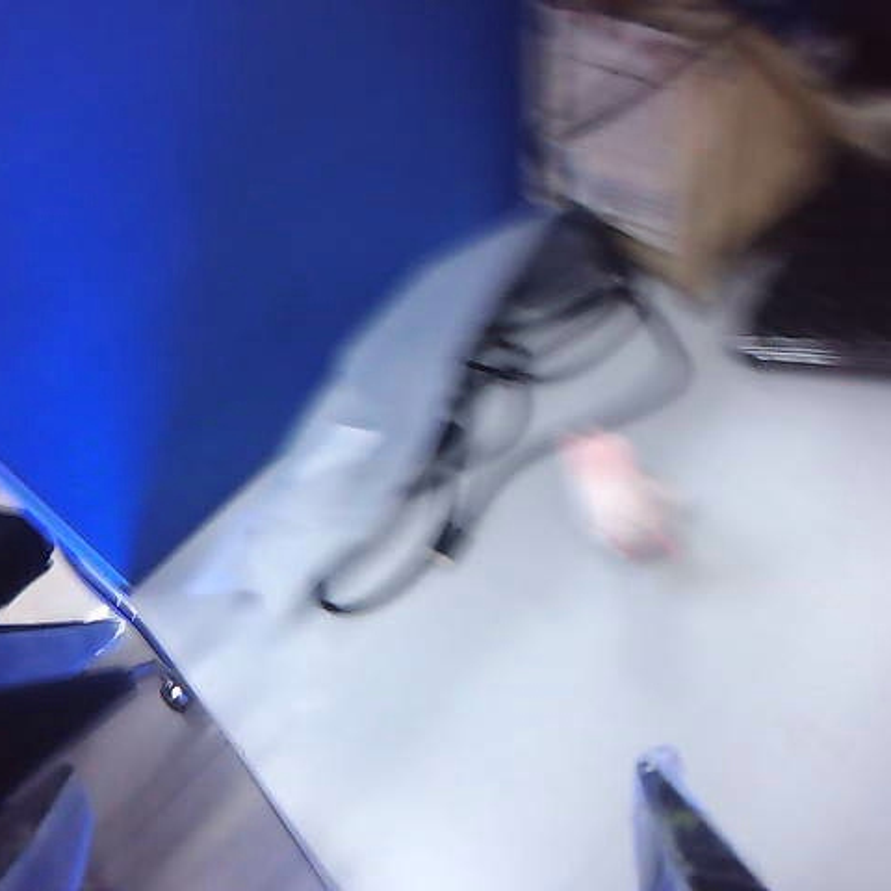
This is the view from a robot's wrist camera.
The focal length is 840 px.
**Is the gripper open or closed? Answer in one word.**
Open

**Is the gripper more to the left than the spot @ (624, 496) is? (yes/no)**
yes

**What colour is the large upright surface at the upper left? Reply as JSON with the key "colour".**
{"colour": "blue"}

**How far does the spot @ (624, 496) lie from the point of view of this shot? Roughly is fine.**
roughly 0.32 metres

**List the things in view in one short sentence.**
There is a blue panel, a tangle of dark cables, a blurry pink and white object, a tan box-like shape, a dark object on the right and parts of the gripper, with a pale surface beneath.

